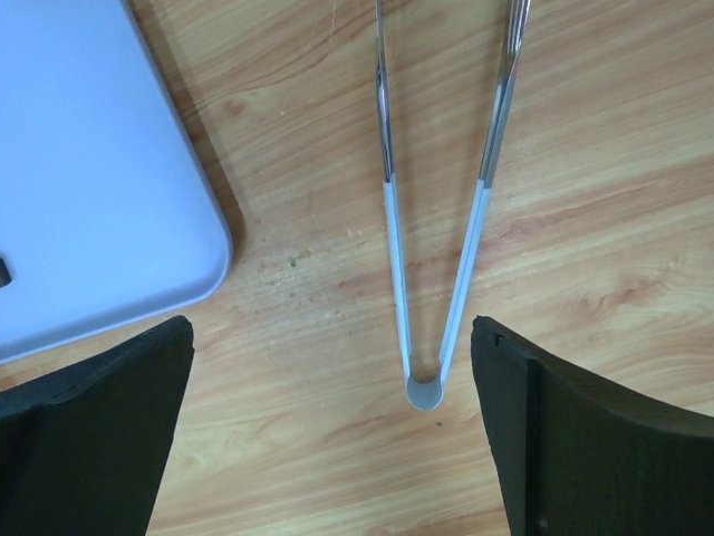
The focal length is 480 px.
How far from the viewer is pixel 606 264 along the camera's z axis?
0.254m

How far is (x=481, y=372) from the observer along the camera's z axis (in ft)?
0.456

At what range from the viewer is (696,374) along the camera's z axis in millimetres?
271

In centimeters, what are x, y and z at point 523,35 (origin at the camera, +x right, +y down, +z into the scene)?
(7.7, -10.7, 22.0)

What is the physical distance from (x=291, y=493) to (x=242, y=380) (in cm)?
9.4

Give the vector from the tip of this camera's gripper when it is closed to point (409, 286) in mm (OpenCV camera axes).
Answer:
(38, -8, 121)

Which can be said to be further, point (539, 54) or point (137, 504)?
point (539, 54)

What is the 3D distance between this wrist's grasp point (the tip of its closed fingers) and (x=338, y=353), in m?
0.145

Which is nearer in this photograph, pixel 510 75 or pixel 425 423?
pixel 510 75

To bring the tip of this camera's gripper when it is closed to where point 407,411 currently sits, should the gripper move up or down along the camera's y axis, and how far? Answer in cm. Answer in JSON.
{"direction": "down", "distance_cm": 7.0}

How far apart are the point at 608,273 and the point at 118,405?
0.794 feet

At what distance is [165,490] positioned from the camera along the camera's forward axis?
346 mm

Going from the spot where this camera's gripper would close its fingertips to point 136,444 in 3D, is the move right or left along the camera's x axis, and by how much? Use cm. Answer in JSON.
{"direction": "left", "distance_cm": 4.2}

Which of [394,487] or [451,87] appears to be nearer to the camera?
[451,87]

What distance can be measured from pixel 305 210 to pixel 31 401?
19.1 centimetres

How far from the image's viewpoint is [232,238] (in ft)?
0.889

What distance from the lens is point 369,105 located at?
238 mm

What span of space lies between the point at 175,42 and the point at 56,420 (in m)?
0.214

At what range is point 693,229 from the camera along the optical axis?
0.243 meters

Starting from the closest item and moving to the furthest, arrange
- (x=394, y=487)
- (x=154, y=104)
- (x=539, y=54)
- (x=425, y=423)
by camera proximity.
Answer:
(x=539, y=54)
(x=154, y=104)
(x=425, y=423)
(x=394, y=487)

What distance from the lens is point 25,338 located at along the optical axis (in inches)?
12.08

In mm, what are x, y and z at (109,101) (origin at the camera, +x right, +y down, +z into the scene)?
(-130, -88, 248)

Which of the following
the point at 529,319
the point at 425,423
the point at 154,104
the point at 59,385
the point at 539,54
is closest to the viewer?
the point at 59,385

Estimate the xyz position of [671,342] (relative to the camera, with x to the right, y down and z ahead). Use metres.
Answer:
(0.173, 0.041, 0.265)

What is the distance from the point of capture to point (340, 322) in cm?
28.2

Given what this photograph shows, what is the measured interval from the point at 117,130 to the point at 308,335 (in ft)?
0.508
